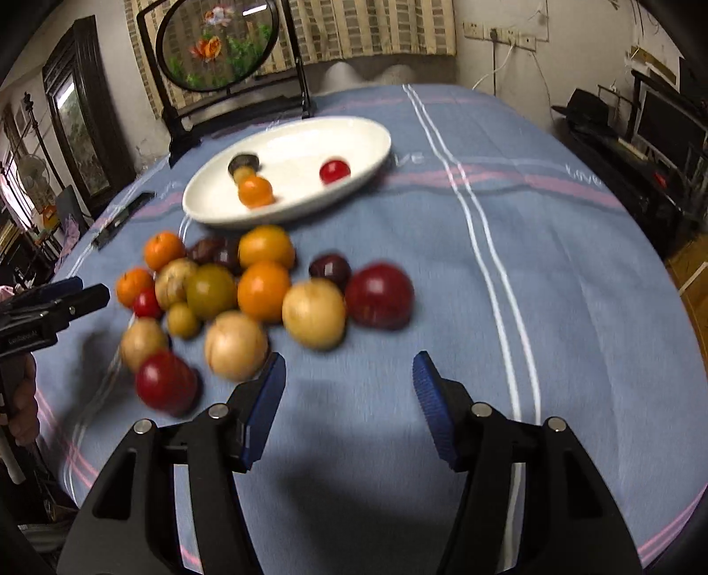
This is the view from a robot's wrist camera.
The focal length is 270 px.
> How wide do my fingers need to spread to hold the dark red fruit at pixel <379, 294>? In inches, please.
1.5
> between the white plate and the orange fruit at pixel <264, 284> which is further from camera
white plate
